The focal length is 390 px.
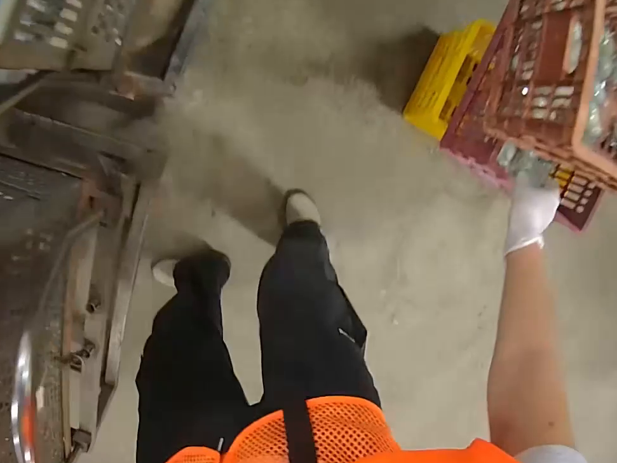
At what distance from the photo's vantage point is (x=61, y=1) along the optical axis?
302 millimetres

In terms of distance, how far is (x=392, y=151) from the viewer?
1.097 meters

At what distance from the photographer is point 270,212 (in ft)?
3.762

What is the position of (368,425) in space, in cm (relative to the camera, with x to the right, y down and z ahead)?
(7.4, 23.2, 42.6)

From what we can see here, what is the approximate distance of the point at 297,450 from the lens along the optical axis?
375 millimetres

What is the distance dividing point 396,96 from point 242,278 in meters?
0.711

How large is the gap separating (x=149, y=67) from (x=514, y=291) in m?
0.968

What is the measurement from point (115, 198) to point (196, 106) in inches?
19.43

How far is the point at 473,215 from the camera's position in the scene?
3.732 ft

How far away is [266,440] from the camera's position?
398 mm

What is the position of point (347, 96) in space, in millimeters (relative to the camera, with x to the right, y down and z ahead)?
(111, -384, 1064)

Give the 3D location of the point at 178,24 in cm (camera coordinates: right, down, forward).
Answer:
(-34.3, -56.3, 90.4)

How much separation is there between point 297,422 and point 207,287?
631mm

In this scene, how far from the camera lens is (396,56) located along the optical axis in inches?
40.40

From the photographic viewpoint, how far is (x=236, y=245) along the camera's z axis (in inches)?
45.56

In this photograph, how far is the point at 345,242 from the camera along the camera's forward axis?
1187 mm

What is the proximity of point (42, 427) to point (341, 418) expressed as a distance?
628 millimetres
